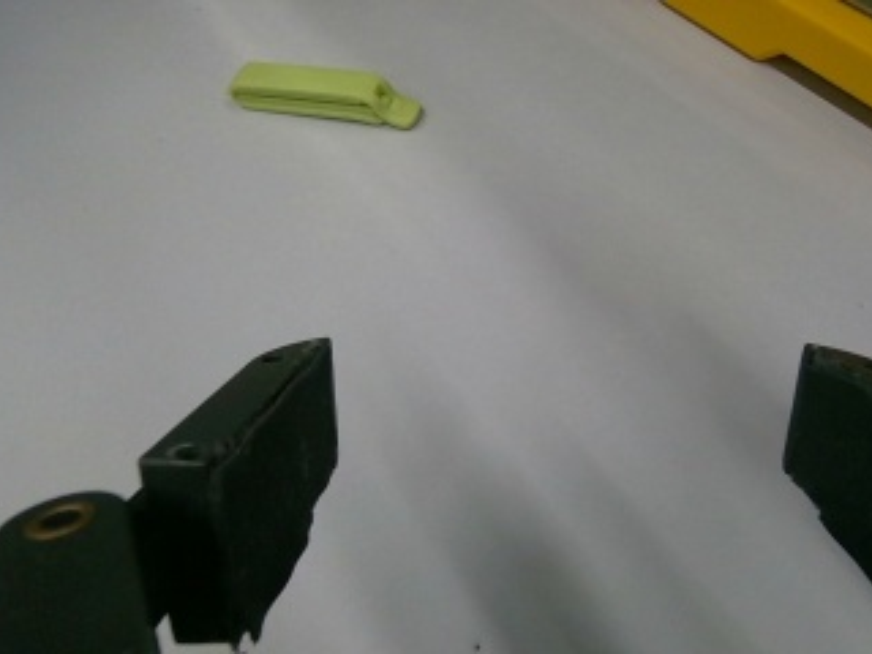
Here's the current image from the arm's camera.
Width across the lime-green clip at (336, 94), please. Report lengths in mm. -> Approx. 15 mm
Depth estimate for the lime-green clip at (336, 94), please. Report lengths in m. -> Approx. 0.194 m
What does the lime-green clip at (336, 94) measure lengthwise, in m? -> Approx. 0.063 m
